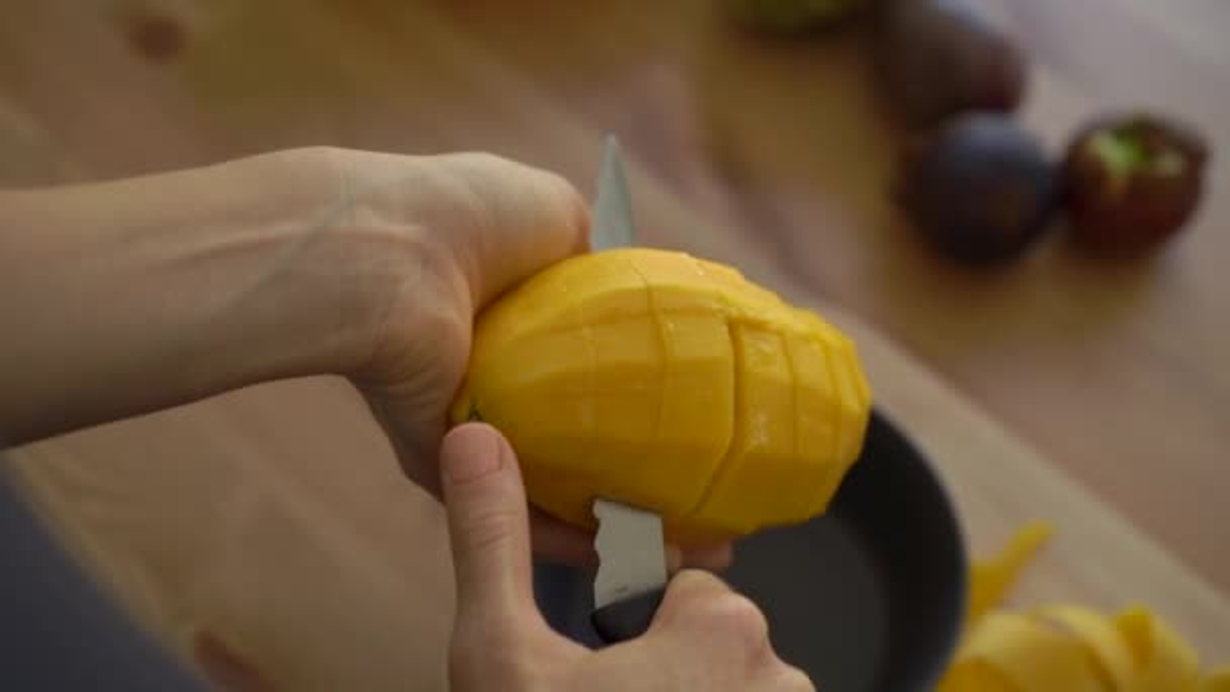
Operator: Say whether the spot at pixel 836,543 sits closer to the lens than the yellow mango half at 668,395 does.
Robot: no
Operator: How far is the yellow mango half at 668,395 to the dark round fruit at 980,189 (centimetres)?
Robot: 23 cm
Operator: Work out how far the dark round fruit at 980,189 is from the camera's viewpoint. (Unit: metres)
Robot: 0.65 m
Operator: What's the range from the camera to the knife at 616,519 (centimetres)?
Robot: 47 cm
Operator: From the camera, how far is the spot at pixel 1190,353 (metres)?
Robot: 0.67 m
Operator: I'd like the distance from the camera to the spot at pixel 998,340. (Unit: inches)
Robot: 26 in
